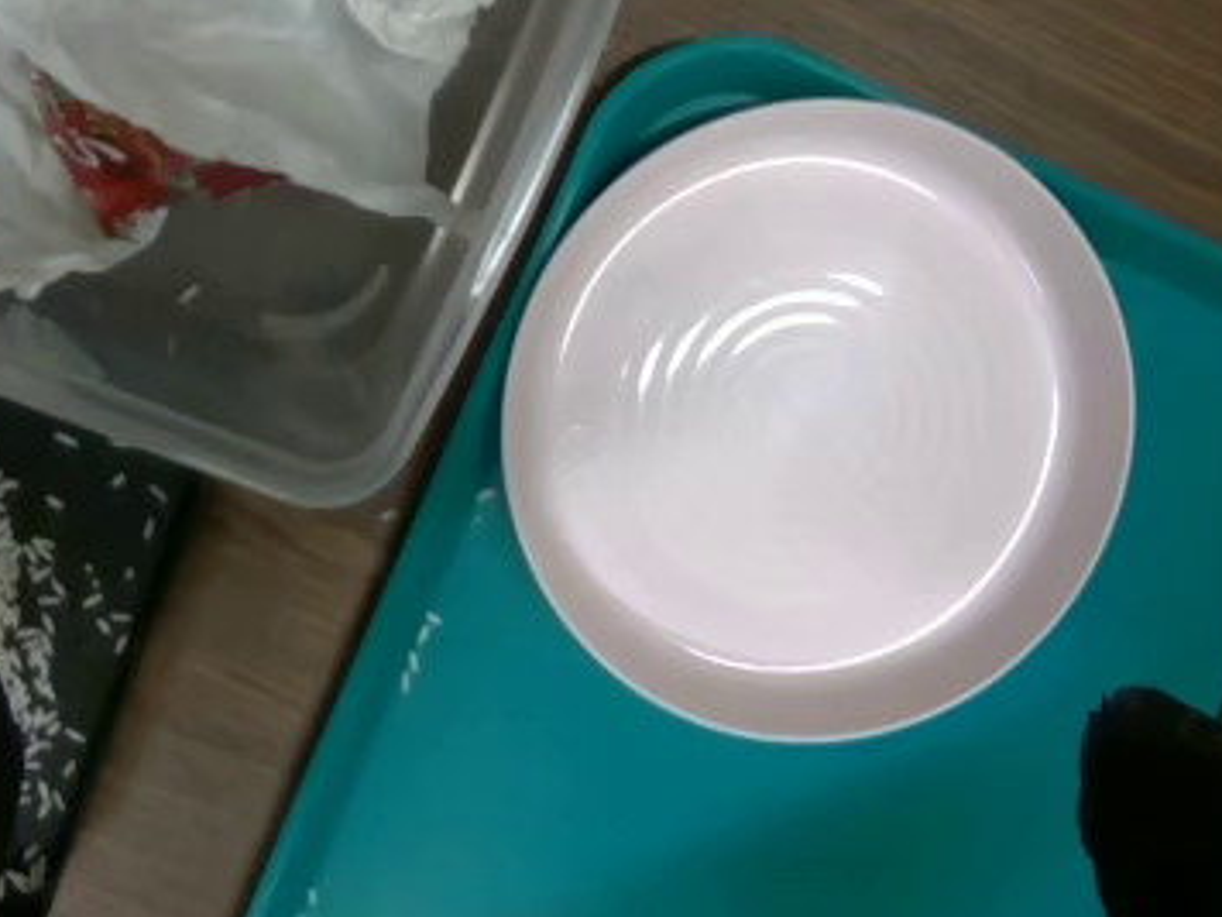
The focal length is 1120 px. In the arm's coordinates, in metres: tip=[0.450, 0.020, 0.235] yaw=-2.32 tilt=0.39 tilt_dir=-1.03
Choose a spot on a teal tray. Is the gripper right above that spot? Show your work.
Teal tray: pixel (526, 815)
Going straight down, the gripper lands at: (463, 390)
Gap right in the image ≈ 0.021 m
Gap up in the image ≈ -0.134 m
Image right, in the arm's axes = (cos(yaw), sin(yaw)) = (cos(-2.32), sin(-2.32)) = (-0.681, -0.732)
Image up, in the arm's axes = (-sin(yaw), cos(yaw)) = (0.732, -0.681)
Move = gap right * image right + gap up * image up = 0.021 * (-0.681, -0.732) + (-0.134) * (0.732, -0.681) = (-0.112, 0.076) m
New position = tip + move = (0.450, 0.020) + (-0.112, 0.076) = (0.338, 0.096) m
Length of the move = sqrt((-0.112)^2 + 0.076^2) = 0.135 m
Lined up (within 0.02 m)? 0.135 >= 0.02, so no
